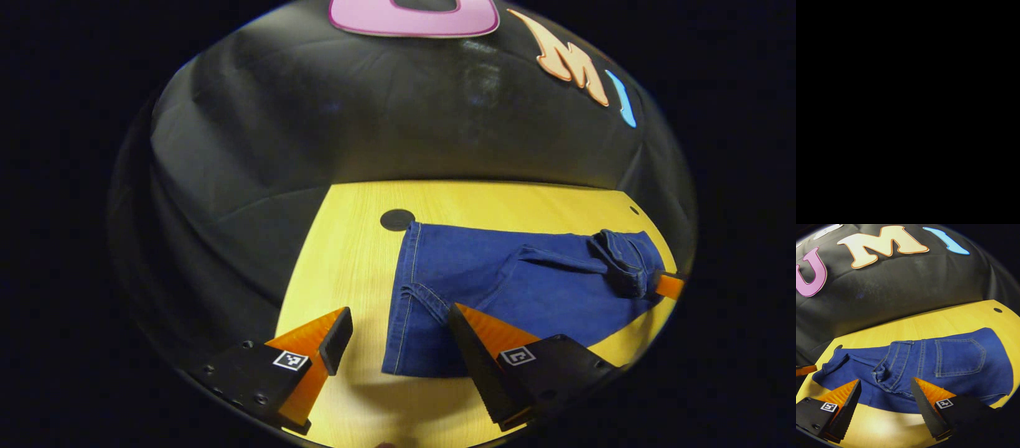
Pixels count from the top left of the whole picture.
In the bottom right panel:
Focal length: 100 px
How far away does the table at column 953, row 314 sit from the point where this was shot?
43.7 cm
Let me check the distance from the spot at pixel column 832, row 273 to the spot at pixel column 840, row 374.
51.5 cm
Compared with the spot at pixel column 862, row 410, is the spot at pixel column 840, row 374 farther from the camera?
Yes
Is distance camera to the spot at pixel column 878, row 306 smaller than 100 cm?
Yes
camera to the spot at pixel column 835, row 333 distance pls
52.2 cm
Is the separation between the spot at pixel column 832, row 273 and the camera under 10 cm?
No
